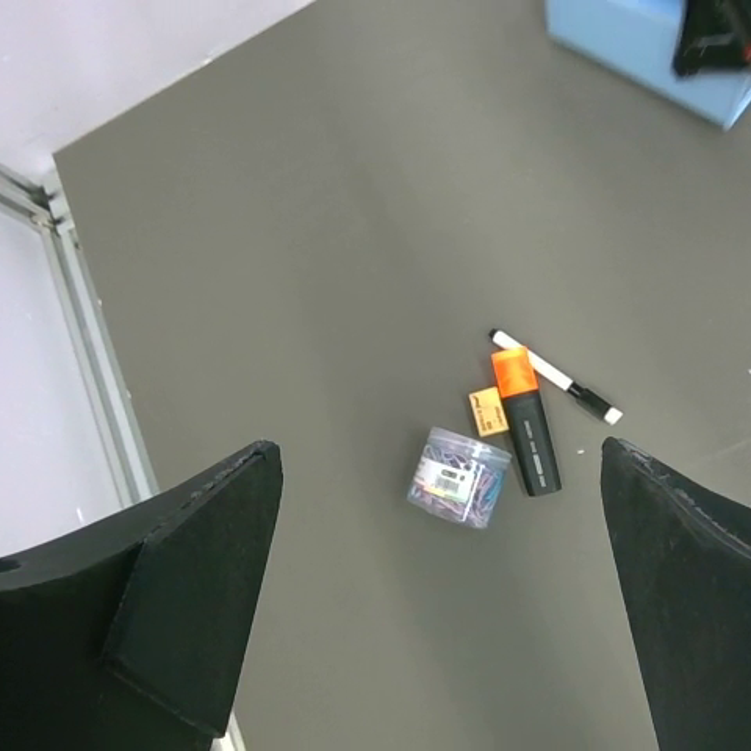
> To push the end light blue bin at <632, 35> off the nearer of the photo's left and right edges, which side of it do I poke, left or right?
left
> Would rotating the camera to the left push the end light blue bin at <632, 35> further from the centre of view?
yes
